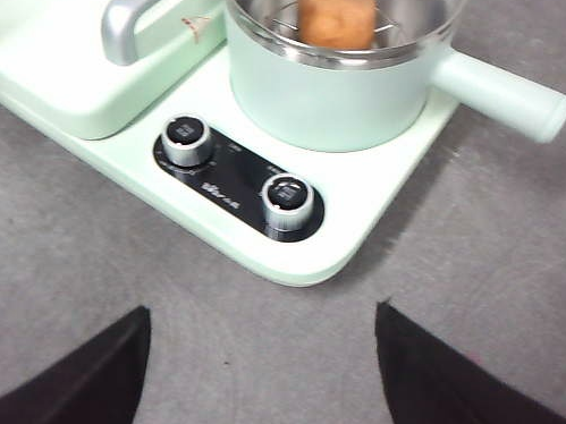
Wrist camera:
The point at (368, 297) lies at roughly 36.7 centimeters from the camera.
The point at (351, 354) appears at a camera distance of 34.5 centimeters.
The estimated depth of the point at (279, 281) from the camera is 32.9 centimeters.
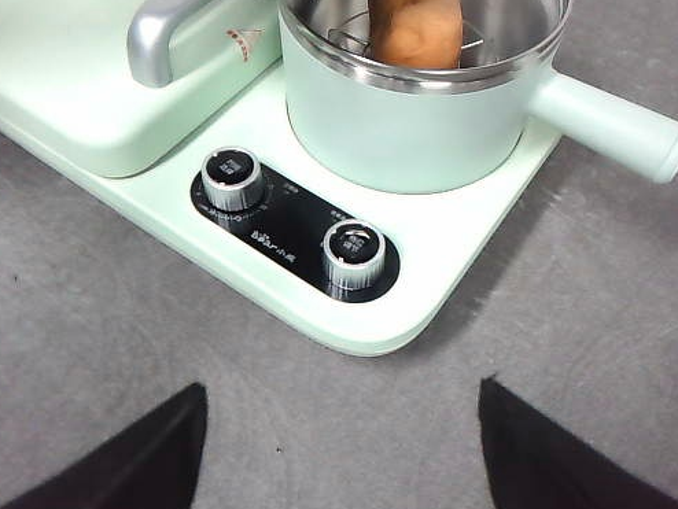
The point at (128, 169) lies at roughly 35.8 centimeters from the camera.
The point at (223, 2) appears at a camera distance of 39.1 centimeters.
The estimated depth of the point at (162, 258) from the camera is 40.0 centimeters.
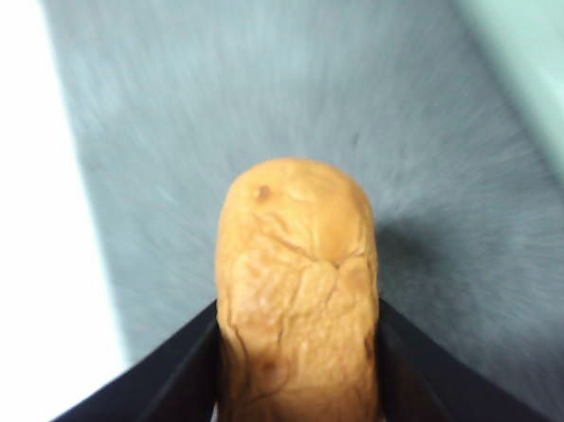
The point at (288, 99) lies at roughly 22.4 centimeters from the camera.
The point at (355, 156) appears at a camera distance of 20.8 centimeters.
The estimated depth of the point at (124, 61) from the camera is 25.2 centimeters.
